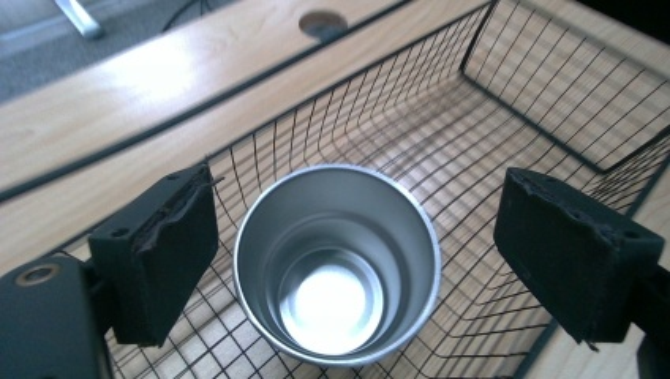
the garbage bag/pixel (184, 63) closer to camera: no garbage bag in this image
